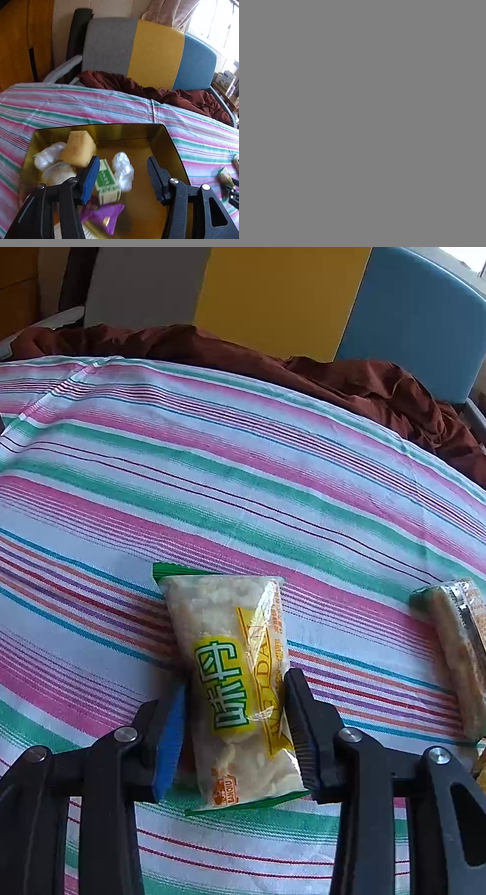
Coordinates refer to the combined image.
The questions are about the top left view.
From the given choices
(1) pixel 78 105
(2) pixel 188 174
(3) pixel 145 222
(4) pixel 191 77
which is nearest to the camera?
(3) pixel 145 222

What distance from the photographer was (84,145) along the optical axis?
164mm

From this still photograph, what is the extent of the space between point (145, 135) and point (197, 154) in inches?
6.44

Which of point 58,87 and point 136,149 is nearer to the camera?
point 136,149

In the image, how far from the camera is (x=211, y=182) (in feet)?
0.604

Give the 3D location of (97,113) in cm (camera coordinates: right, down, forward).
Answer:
(-5.9, -1.6, 30.0)

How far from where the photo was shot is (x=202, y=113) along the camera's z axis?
0.391 meters

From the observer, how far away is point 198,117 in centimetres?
36.4

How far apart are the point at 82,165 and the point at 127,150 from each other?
0.342 ft

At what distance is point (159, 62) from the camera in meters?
0.727

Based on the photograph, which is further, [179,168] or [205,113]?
[205,113]

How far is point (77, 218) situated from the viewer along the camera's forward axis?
3.9cm

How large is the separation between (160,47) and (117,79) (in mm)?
509

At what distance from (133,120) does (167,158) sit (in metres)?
0.131

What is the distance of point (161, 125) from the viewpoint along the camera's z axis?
0.730 ft

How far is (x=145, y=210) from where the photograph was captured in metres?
0.147

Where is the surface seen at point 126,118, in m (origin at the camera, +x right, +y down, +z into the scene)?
(0.020, -0.003, 0.301)
